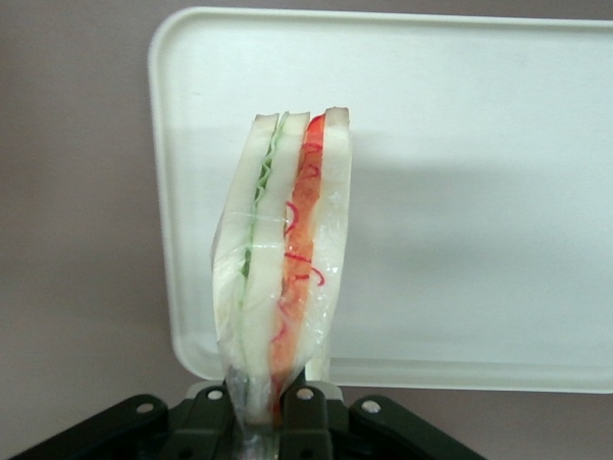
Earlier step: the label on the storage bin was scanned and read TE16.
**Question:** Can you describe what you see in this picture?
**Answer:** A black gripper is holding a wrapped sandwich with green and orange-red fillings above a whitish tray on a grey-brown surface.

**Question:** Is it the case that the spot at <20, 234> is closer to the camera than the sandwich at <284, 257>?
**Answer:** nope

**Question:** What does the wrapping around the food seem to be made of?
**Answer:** Clear plastic film

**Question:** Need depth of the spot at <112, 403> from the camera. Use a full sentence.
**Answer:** The photo places the spot at <112, 403> at a depth of 0.338 meters.

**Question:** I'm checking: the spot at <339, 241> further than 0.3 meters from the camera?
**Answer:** nope

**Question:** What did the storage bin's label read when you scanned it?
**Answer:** TE16

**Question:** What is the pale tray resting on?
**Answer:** A grey-brown surface

